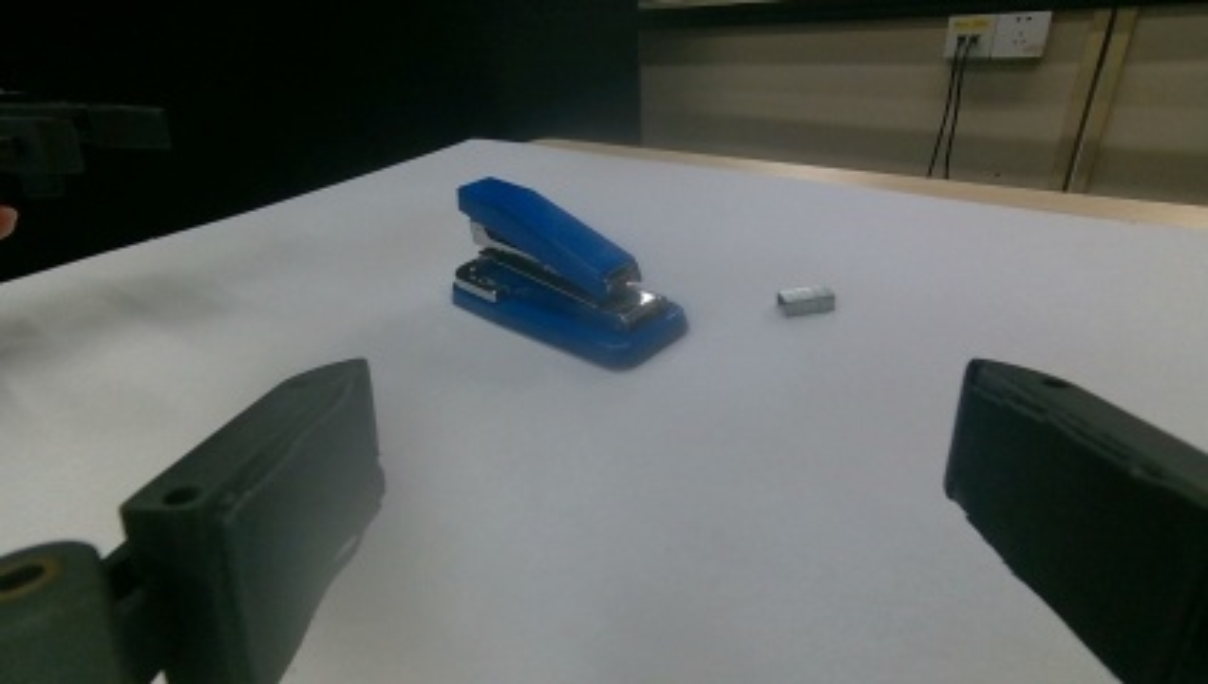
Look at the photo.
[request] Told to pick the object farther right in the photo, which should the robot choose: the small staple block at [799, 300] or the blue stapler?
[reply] the small staple block
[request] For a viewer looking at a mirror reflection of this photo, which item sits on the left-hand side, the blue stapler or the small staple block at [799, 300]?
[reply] the small staple block
